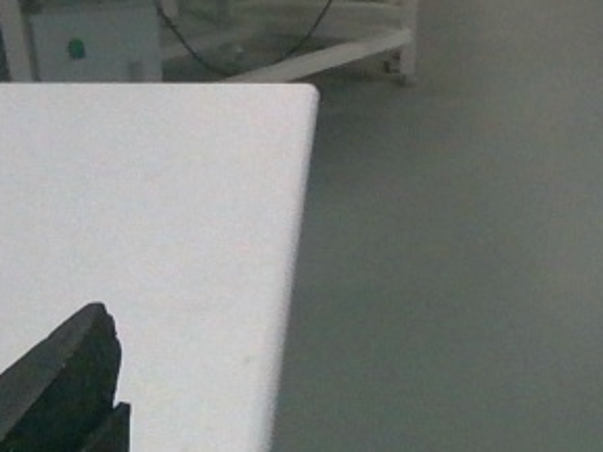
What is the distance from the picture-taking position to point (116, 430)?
0.103 meters

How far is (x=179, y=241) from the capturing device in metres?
0.582

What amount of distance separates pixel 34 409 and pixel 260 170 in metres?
0.570

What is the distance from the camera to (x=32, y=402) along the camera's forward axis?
86 millimetres

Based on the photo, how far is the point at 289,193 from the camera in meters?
0.624

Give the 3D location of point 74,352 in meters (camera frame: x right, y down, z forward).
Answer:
(-0.023, 0.013, 0.093)

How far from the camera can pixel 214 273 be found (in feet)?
1.805

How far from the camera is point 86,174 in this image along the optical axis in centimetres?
65.8

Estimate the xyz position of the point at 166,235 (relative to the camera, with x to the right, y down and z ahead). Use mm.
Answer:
(-89, 5, 587)

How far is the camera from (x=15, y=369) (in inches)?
3.58

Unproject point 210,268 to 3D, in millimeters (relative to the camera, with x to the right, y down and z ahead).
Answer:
(-57, 26, 555)

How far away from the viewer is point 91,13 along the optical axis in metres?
1.785

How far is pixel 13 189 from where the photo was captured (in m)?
0.647
